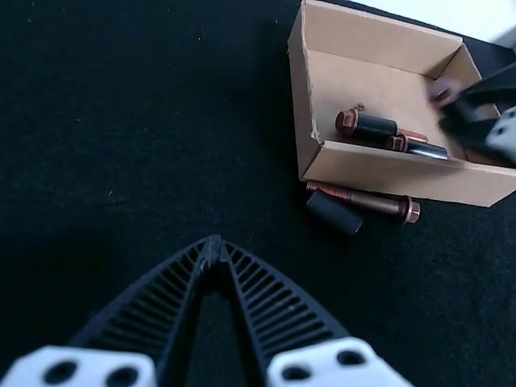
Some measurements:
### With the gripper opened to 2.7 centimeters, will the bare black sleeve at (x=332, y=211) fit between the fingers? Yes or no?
Yes.

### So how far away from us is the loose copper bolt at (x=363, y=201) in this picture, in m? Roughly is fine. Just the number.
0.23

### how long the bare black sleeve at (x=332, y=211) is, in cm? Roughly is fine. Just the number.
3

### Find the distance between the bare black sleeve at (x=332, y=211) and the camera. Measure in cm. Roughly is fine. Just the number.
21

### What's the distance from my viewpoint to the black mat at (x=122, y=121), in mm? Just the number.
230

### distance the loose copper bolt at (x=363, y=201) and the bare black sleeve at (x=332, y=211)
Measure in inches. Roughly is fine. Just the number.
1

